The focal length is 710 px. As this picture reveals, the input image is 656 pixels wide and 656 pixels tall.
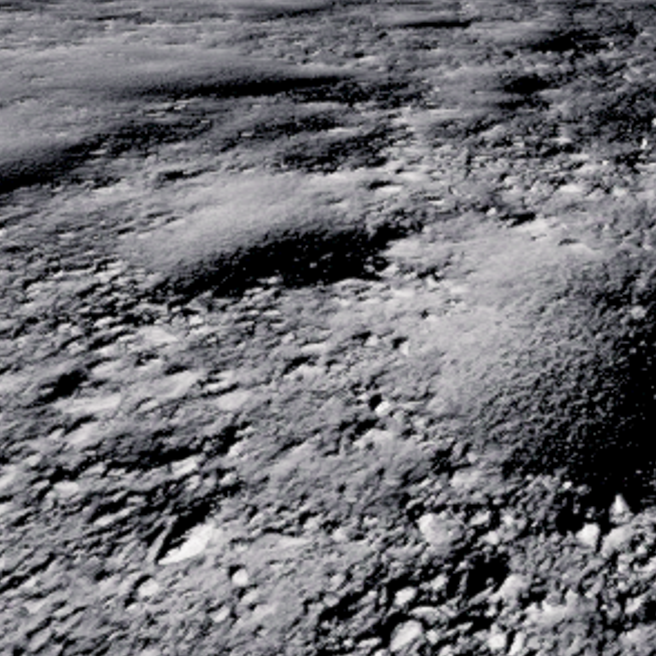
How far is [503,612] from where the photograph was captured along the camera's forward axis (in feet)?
3.55

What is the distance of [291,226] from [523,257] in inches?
28.3

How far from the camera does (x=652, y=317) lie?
5.83 ft

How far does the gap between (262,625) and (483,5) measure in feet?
21.4

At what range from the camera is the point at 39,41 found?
465 centimetres

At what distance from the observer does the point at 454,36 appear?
199 inches

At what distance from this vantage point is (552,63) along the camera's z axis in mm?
4291

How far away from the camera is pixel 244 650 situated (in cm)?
107

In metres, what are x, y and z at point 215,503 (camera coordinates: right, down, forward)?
(-0.19, 0.31, 1.32)

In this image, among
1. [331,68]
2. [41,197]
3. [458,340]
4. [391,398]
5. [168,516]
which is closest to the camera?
[168,516]

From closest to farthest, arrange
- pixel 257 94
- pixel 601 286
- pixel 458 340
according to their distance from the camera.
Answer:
1. pixel 458 340
2. pixel 601 286
3. pixel 257 94

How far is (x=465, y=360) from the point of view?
5.41 ft

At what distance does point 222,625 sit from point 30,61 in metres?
3.83

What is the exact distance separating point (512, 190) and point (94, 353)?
151cm

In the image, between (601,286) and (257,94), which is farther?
(257,94)

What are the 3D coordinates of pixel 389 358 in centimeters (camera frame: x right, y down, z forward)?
(15, 7, 167)

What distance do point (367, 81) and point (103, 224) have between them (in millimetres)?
2034

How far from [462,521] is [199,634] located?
467mm

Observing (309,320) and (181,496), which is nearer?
(181,496)

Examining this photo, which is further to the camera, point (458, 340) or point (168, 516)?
point (458, 340)

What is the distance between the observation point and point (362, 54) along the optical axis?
445cm

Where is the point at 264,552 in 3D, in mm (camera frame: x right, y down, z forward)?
(-99, 377, 1217)

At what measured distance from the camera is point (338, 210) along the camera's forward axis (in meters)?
2.36
